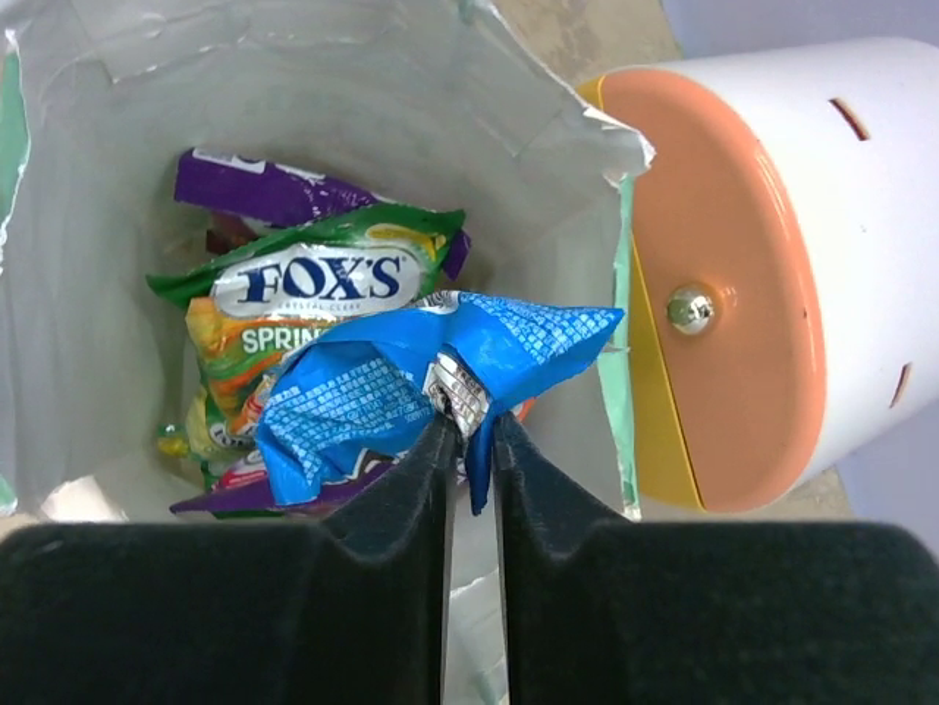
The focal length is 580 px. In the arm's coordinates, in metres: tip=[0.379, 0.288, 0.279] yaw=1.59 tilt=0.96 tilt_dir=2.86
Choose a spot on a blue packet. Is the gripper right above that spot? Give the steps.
Blue packet: pixel (461, 353)
Spot straight below the gripper: (474, 421)
Error right in the image ~ -0.007 m
Error up in the image ~ 0.018 m
Image right, in the arm's axes = (cos(yaw), sin(yaw)) = (cos(1.59), sin(1.59)) = (-0.019, 1.000)
Image up, in the arm's axes = (-sin(yaw), cos(yaw)) = (-1.000, -0.019)
Move = error right * image right + error up * image up = -0.007 * (-0.019, 1.000) + 0.018 * (-1.000, -0.019) = (-0.018, -0.007) m
Goal = tip + move = (0.379, 0.288) + (-0.018, -0.007) = (0.361, 0.281) m
Distance to move = sqrt((-0.018)**2 + (-0.007)**2) = 0.019 m
Lined up (within 0.02 m)? 0.019 < 0.02, so yes
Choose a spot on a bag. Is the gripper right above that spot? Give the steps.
Bag: pixel (415, 102)
Spot straight below the gripper: (474, 421)
Error right in the image ~ 0.006 m (measured parallel to the ground, though from here the point appears left of the landing spot)
Error up in the image ~ 0.117 m
Image right, in the arm's axes = (cos(yaw), sin(yaw)) = (cos(1.59), sin(1.59)) = (-0.019, 1.000)
Image up, in the arm's axes = (-sin(yaw), cos(yaw)) = (-1.000, -0.019)
Move = error right * image right + error up * image up = 0.006 * (-0.019, 1.000) + 0.117 * (-1.000, -0.019) = (-0.117, 0.004) m
Goal = tip + move = (0.379, 0.288) + (-0.117, 0.004) = (0.262, 0.292) m
Distance to move = sqrt((-0.117)**2 + 0.004**2) = 0.117 m
Lined up (within 0.02 m)? 0.117 >= 0.02, so no
